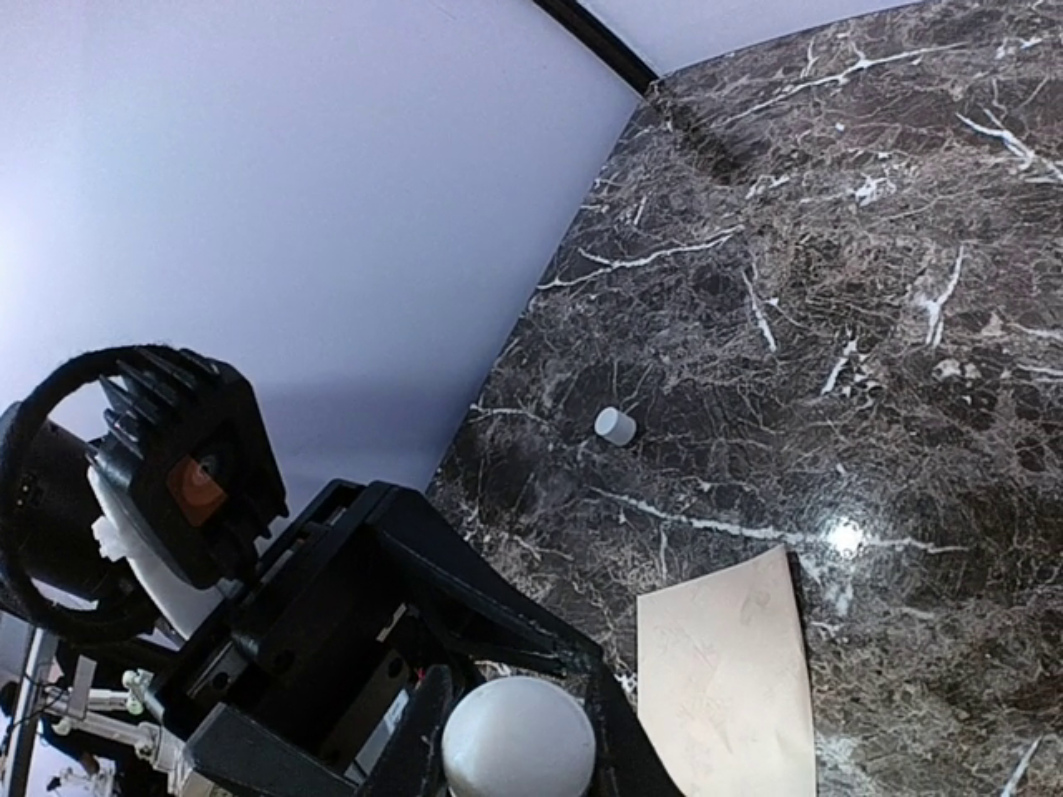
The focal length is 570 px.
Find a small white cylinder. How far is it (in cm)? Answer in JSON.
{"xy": [618, 427], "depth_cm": 42.0}
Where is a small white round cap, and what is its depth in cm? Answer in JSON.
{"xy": [519, 738], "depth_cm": 6.2}
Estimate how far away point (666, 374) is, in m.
0.427
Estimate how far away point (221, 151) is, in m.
0.524
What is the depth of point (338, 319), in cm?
61.7
